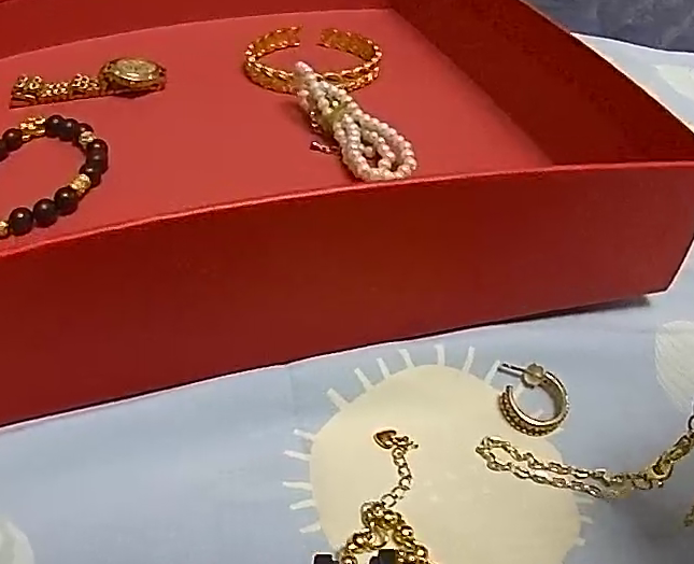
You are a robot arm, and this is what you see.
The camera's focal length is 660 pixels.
Question: how far apart the spot at column 292, row 461 and the spot at column 43, row 355
[metres]
Answer: Estimated: 0.060 m.

Question: depth from camera for the spot at column 178, row 434
[metres]
Answer: 0.145 m from the camera.

Question: Please report the distance between the lens and the spot at column 379, row 168. [metres]
Answer: Roughly 0.221 m.

